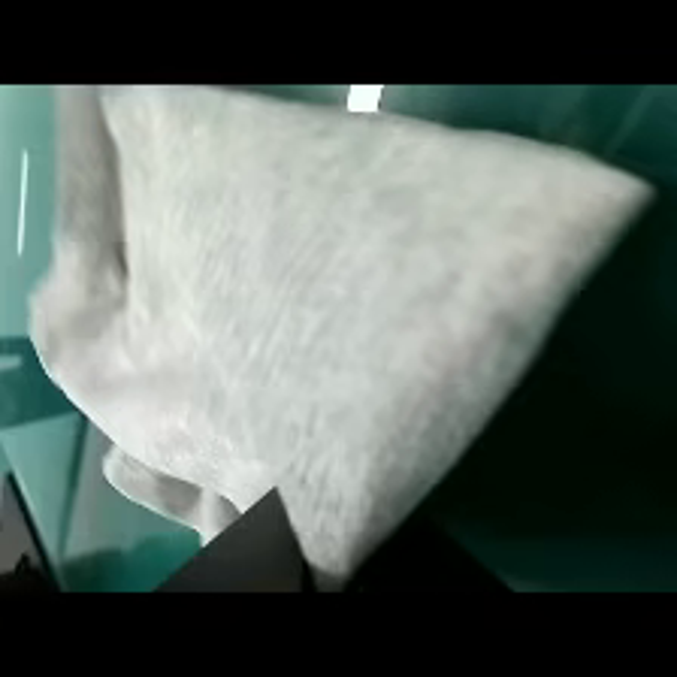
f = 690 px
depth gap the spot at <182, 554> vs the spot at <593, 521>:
152 millimeters
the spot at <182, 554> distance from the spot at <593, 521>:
191 millimeters
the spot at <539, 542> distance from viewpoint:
149 millimeters
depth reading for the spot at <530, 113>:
140 millimeters
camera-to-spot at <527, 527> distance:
151 millimeters
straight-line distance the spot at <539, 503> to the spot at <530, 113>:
81 millimeters
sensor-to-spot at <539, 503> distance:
148 millimeters
